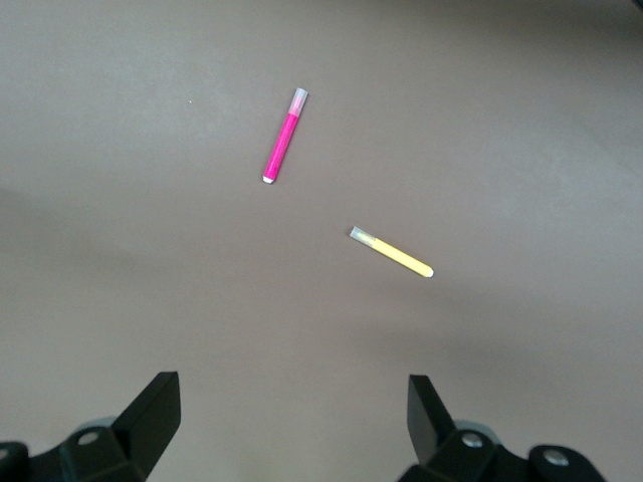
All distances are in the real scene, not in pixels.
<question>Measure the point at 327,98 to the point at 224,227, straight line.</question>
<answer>0.232 m</answer>
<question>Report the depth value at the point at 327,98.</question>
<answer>0.533 m</answer>
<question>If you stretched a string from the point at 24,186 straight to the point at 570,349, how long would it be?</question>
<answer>0.845 m</answer>
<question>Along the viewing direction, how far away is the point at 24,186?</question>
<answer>0.556 m</answer>
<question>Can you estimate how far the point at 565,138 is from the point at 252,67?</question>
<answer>0.443 m</answer>
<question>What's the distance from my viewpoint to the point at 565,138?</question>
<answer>0.538 m</answer>
